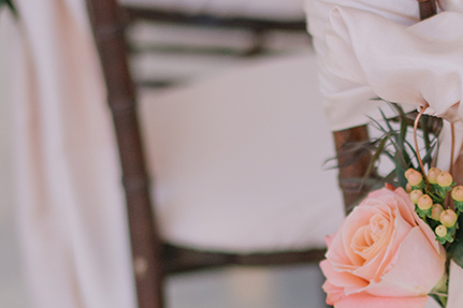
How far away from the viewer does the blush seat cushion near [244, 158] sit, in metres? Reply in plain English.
From where the picture was taken, the blush seat cushion near [244, 158] is about 1.95 meters away.
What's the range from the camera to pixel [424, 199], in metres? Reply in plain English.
In camera coordinates, pixel [424, 199] has a depth of 1.40 meters.
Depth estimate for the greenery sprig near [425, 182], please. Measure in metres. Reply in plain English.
The greenery sprig near [425, 182] has a depth from the camera of 1.42 meters.
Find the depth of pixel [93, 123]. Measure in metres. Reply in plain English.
Pixel [93, 123] appears at a camera distance of 1.98 meters.
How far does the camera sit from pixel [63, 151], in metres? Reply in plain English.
The scene depth at pixel [63, 151] is 1.96 meters.
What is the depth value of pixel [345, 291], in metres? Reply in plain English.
The camera is separated from pixel [345, 291] by 1.40 meters.
